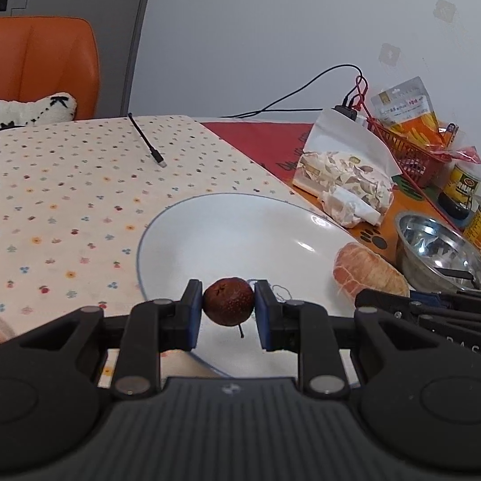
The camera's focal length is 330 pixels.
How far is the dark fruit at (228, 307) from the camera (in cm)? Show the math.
Real size ≈ 2.1 cm
Endpoints: (228, 278), (228, 326)
Size in pixels = 326 - 278 = 48 px
Distance = focal length × real size / size in pixels = 330 × 2.1 / 48 = 14.4 cm
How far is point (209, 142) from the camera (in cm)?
51.3
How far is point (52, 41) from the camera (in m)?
0.685
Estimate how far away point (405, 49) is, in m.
0.681
